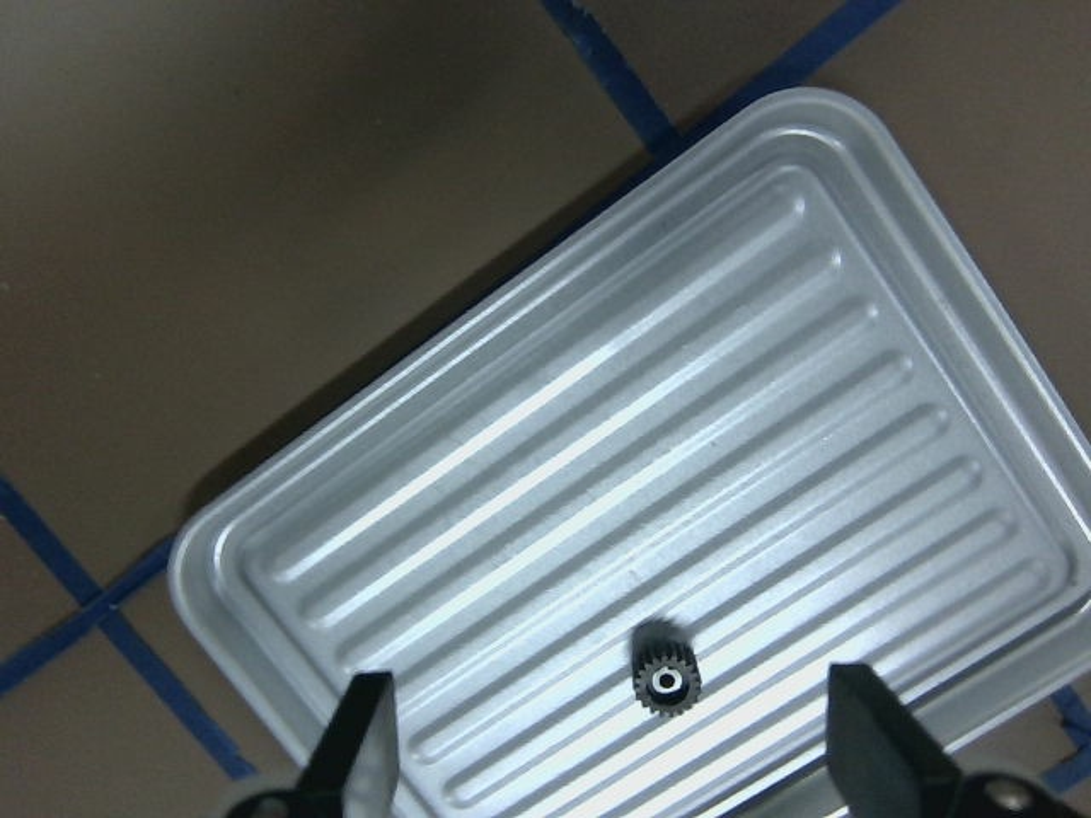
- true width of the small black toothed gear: 2.1 centimetres
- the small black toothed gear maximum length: 3.1 centimetres
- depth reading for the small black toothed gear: 25.7 centimetres
